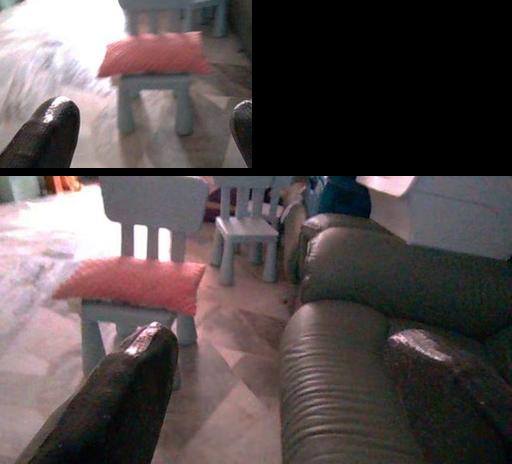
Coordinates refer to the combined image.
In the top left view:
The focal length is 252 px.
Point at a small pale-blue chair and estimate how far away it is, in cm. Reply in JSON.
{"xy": [155, 15], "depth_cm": 111.0}
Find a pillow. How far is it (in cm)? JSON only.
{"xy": [155, 54], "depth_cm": 97.7}
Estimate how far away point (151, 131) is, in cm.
118.2
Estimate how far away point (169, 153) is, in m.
1.07
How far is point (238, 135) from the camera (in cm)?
9.6
